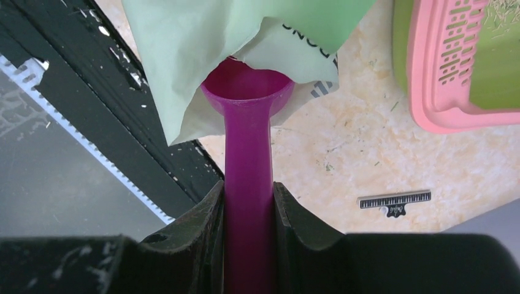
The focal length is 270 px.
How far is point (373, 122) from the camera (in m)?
0.41
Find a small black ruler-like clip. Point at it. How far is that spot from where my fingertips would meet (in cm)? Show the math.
Where the fingertips would meet: pixel (253, 185), depth: about 14.9 cm
Small black ruler-like clip: pixel (392, 201), depth: about 49.9 cm
Ahead = object depth - fingertip depth = 49.9 - 14.9 = 35.0 cm
Right of the fingertips: about 25.5 cm
Down from the fingertips: about 8.0 cm
Distance = sqrt(ahead^2 + right^2 + down^2) = sqrt(35.0^2 + 25.5^2 + 8.0^2) = 44.0 cm
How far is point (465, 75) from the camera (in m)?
0.29
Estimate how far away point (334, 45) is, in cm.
12.2
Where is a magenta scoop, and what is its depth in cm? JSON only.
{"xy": [248, 93], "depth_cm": 14.1}
